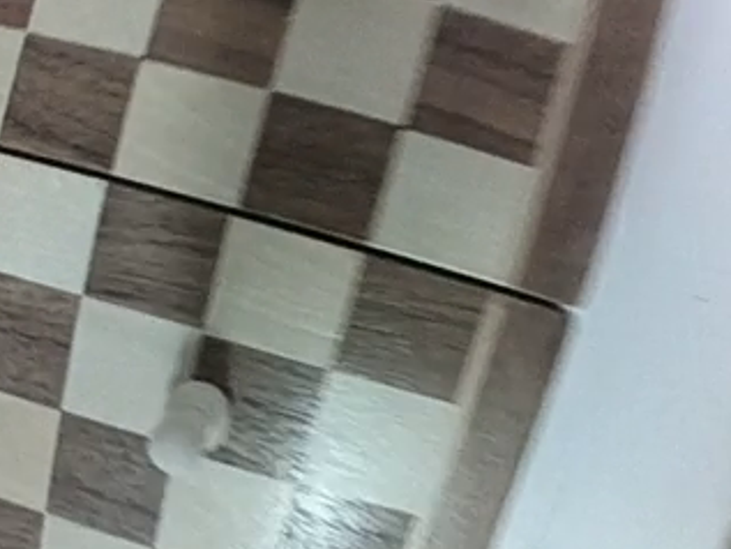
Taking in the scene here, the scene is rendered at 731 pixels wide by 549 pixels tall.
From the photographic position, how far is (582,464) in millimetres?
211

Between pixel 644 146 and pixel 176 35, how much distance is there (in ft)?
0.40

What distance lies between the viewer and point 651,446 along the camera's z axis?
0.690 feet

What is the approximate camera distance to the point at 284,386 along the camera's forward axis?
182 mm

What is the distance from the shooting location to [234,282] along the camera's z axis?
17.9 cm

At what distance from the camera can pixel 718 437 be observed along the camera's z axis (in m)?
0.21

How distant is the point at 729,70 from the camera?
0.642 ft

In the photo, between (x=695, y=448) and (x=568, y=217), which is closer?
(x=568, y=217)

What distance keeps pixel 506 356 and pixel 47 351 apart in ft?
0.36

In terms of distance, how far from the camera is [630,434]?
21.0cm

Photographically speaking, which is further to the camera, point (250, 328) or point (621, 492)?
point (621, 492)

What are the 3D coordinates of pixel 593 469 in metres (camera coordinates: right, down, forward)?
(0.064, 0.054, 0.211)

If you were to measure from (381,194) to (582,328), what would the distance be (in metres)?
0.07

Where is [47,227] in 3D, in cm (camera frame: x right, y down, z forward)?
(-7.5, -1.2, 17.7)

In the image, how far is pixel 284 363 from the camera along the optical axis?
0.596 feet

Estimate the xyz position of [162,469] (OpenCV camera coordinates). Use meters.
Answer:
(-0.049, 0.047, 0.185)

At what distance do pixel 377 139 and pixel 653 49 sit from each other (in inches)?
2.68

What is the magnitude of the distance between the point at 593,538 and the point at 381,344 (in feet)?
0.30

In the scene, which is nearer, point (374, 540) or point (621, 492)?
point (374, 540)

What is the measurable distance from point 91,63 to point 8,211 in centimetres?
4.1

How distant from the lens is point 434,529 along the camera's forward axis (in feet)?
0.61
